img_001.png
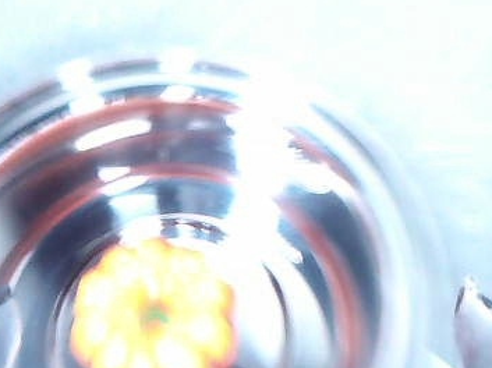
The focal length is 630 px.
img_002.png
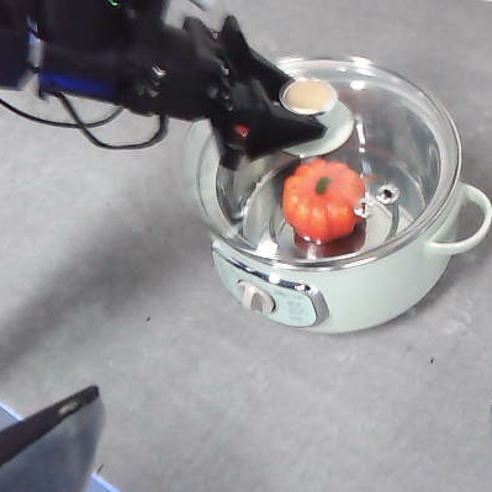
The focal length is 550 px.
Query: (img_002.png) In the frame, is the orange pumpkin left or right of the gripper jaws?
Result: right
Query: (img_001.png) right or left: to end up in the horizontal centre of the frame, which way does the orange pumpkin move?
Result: right
